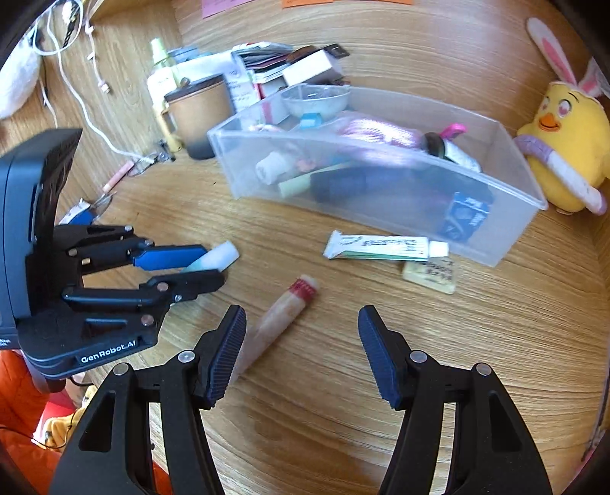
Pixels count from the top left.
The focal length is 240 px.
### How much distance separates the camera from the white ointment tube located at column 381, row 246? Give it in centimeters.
14.6 cm

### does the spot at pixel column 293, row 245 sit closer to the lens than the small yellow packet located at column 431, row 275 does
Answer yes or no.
no

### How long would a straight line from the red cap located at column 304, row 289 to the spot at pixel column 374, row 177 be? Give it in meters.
0.084 m

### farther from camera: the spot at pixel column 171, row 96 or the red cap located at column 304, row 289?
the spot at pixel column 171, row 96

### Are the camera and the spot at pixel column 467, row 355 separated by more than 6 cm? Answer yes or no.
yes

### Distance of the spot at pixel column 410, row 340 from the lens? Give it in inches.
4.8 in

